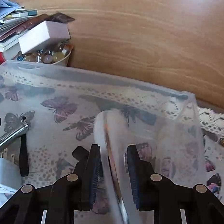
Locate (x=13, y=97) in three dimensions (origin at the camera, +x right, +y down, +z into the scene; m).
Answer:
(-0.167, -0.024, 0.213)

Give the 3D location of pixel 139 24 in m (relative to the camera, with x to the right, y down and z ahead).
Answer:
(0.046, -0.148, 0.216)

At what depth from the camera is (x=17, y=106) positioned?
0.669ft

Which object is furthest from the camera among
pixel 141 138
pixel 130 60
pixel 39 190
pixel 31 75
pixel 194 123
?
pixel 130 60

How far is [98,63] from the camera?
0.960ft

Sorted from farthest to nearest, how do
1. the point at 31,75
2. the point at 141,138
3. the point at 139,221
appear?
the point at 31,75 > the point at 141,138 > the point at 139,221

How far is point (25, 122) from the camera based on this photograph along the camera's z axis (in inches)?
7.17

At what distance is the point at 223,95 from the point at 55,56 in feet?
1.10

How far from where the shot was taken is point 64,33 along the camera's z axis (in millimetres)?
240

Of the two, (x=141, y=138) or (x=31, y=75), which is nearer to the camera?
(x=141, y=138)

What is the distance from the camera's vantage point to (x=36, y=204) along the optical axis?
6.0 cm

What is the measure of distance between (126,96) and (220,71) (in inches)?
7.47

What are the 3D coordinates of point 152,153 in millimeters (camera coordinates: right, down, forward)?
(50, 52, 174)

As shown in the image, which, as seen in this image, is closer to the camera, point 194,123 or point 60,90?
point 194,123

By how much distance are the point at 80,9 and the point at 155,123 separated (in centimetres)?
23.5

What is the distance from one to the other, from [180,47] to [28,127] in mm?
271

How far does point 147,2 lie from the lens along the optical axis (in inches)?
7.25

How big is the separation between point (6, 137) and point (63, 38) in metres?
0.19

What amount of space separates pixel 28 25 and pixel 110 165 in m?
0.25

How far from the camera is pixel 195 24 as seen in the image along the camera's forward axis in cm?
18.1

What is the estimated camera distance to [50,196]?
0.197 feet

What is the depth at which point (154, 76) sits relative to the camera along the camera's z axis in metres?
0.28

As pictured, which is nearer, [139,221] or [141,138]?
[139,221]
